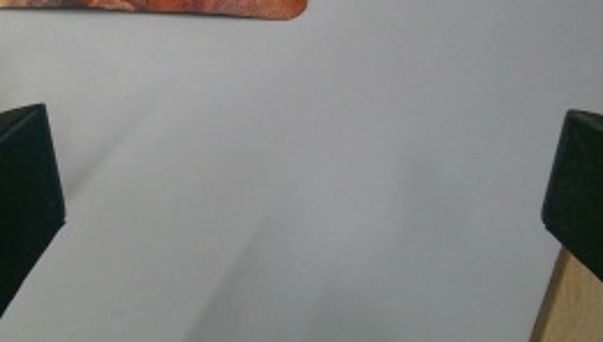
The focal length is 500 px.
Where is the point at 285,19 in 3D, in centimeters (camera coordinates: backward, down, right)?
(-20.6, -6.3, -0.7)

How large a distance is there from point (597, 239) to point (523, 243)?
64mm

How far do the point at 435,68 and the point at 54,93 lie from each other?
0.480 feet

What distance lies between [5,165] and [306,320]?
8.9cm

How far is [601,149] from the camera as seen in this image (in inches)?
3.33

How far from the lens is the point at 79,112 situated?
0.18 meters

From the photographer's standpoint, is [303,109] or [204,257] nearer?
[204,257]

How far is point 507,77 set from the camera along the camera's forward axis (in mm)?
184

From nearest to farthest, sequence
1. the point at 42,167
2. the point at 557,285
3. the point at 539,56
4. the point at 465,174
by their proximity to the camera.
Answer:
the point at 42,167 → the point at 557,285 → the point at 465,174 → the point at 539,56

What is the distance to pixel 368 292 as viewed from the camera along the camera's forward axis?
0.14 metres

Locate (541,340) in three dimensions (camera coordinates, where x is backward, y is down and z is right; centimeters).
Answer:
(-13.5, 4.3, 6.1)

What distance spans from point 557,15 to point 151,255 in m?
0.18

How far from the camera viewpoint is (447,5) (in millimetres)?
207

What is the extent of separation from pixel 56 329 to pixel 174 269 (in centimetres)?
3.6

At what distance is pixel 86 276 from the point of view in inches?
5.81

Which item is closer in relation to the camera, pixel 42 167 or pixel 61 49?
pixel 42 167

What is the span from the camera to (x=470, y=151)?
167 mm

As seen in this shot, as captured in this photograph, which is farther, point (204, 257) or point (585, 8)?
point (585, 8)

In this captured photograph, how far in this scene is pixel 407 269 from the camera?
5.76 inches

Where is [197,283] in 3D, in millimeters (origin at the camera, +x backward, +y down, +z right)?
(-146, 32, -30)

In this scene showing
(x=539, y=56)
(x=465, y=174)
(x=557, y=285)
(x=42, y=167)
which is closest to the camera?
(x=42, y=167)

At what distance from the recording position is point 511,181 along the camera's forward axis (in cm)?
16.1

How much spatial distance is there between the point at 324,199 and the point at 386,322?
41mm
